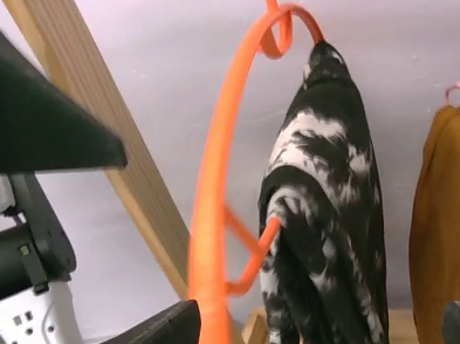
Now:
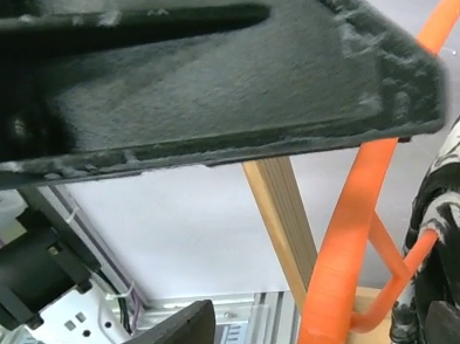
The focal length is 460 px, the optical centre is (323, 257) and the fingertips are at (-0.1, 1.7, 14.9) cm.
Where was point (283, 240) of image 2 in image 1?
[165, 255]
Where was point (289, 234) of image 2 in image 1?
[169, 248]
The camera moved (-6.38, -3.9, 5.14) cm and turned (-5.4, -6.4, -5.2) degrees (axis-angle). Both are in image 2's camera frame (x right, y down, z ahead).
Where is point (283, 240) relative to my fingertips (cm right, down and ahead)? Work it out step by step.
Same point in image 1: (165, 255)
Lens distortion: small
Without the rotation = (165, 255) rotated by (5.4, 6.4, 5.2) degrees = (222, 201)
Parallax in x = 222 - 283 = -61 px
Pixels from centre = 222 - 323 = -101 px
Depth = (focal length · move right - pixels from centre · move ahead) / parallax = (460 · (-6.38) - (-101) · 5.14) / (-61) = (-2934.8 - (-519.14)) / (-61) = -2415.66 / (-61) = 39.6 cm
Right of the camera = (x - centre x) · depth / focal length = (283 - 323) · 39.6 / 460 = -3.4 cm
Down from the camera = (y - centre y) · depth / focal length = (240 - 257) · 39.6 / 460 = -1.5 cm
Offset = (right, down, depth) - fingertips = (-3.4, -1.5, 39.6) - (-0.1, 1.7, 14.9) = (-3.3, -3.2, 24.7) cm
Between the fingers? no
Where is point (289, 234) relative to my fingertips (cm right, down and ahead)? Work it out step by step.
Same point in image 1: (169, 248)
Lens distortion: small
Without the rotation = (169, 248) rotated by (5.4, 6.4, 5.2) degrees = (227, 194)
Parallax in x = 227 - 289 = -62 px
Pixels from centre = 227 - 323 = -96 px
Depth = (focal length · move right - pixels from centre · move ahead) / parallax = (460 · (-6.38) - (-96) · 5.14) / (-62) = (-2934.8 - (-493.44)) / (-62) = -2441.36 / (-62) = 39.4 cm
Right of the camera = (x - centre x) · depth / focal length = (289 - 323) · 39.4 / 460 = -2.9 cm
Down from the camera = (y - centre y) · depth / focal length = (234 - 257) · 39.4 / 460 = -2.0 cm
Offset = (right, down, depth) - fingertips = (-2.9, -2.0, 39.4) - (-0.1, 1.7, 14.9) = (-2.8, -3.7, 24.5) cm
Between the fingers? no
